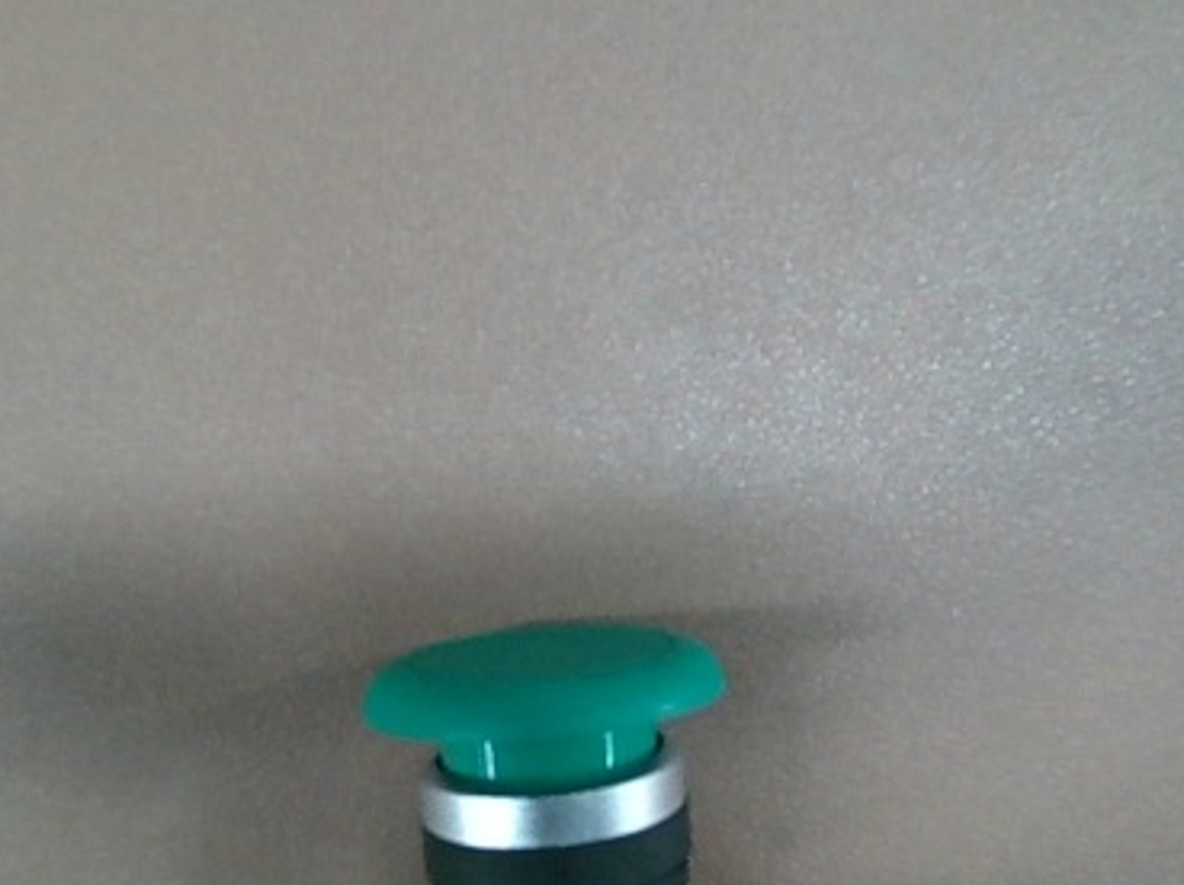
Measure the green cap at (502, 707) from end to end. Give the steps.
True size ≈ 3.6 cm
Edges: (364, 707), (704, 707)
Size in the image = 704 − 364 = 340 px
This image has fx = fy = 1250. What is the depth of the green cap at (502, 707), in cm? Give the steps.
Distance = focal length × true size ÷ size in the image = 1250 × 3.6 ÷ 340 = 13.2 cm
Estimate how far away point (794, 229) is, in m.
0.15
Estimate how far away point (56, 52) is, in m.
0.14
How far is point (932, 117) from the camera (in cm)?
14.7
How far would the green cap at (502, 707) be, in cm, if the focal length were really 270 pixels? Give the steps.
Distance = focal length × true size ÷ size in the image = 270 × 3.6 ÷ 340 = 2.9 cm
